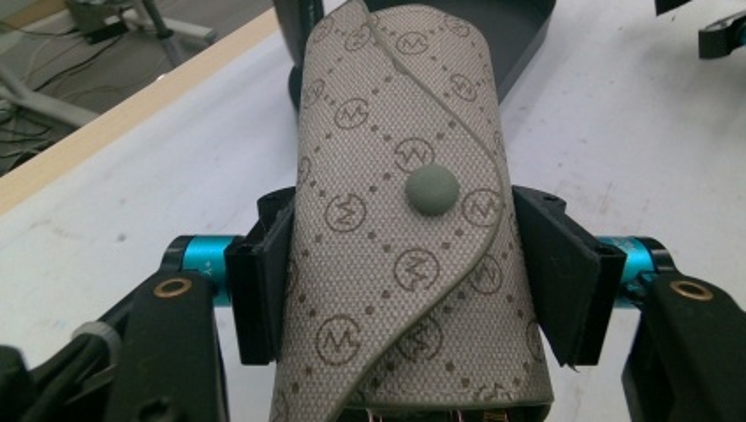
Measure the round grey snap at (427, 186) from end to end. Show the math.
Real size ≈ 1.0 cm
Edges: (413, 172), (449, 208)
Apparent size = sqrt((449 - 413)^2 + (208 - 172)^2) = 51 px
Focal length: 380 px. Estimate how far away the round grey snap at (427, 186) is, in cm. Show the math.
Depth = focal length * real size / apparent size = 380 * 1.0 / 51 = 7.5 cm
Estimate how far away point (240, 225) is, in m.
0.249
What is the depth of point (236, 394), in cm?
18.8
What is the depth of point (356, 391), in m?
0.066
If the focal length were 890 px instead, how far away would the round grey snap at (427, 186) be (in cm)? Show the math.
Depth = focal length * real size / apparent size = 890 * 1.0 / 51 = 17.5 cm
